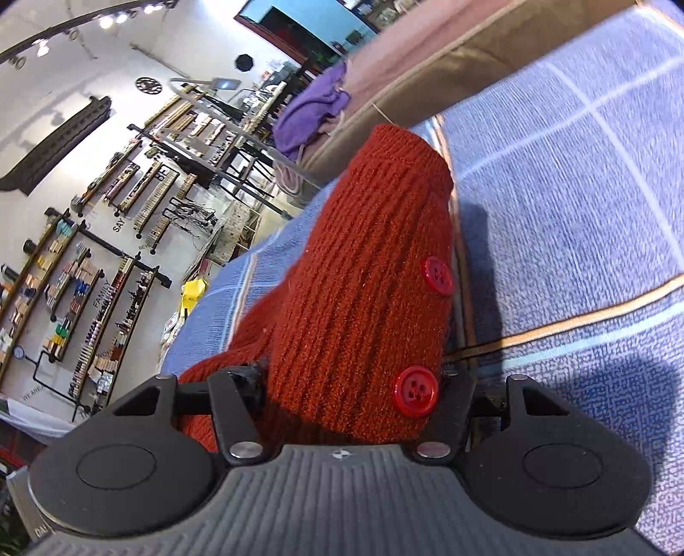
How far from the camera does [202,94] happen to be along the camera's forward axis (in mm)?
3780

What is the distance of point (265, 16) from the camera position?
10.660ft

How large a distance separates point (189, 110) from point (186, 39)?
127.3 centimetres

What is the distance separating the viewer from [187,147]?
3.34 meters

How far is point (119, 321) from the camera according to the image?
78.98 inches

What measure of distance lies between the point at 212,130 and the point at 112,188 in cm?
184.1

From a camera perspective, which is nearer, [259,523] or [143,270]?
[259,523]

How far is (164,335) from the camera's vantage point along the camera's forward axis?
2.28 meters

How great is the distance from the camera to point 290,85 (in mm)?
3052

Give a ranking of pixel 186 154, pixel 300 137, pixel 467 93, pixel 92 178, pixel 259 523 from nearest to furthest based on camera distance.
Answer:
pixel 259 523
pixel 467 93
pixel 300 137
pixel 92 178
pixel 186 154

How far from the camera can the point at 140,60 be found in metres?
3.16

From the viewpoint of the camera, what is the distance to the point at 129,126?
2.72m

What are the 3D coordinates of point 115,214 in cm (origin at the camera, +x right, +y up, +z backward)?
(-209.8, 57.9, -233.3)

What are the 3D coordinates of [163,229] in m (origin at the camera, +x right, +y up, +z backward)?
(-1.762, 0.480, -2.735)

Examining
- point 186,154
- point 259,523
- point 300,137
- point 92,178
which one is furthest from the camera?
point 186,154

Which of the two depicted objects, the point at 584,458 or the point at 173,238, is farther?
the point at 173,238

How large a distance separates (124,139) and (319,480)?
387.0cm

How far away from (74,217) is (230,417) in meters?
2.98

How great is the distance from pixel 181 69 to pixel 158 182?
2327 mm

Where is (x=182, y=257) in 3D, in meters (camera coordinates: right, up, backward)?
(-1.552, 0.198, -2.792)

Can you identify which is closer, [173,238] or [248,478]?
[248,478]

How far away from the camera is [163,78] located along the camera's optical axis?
341.9 cm

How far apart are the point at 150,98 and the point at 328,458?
15.229 feet
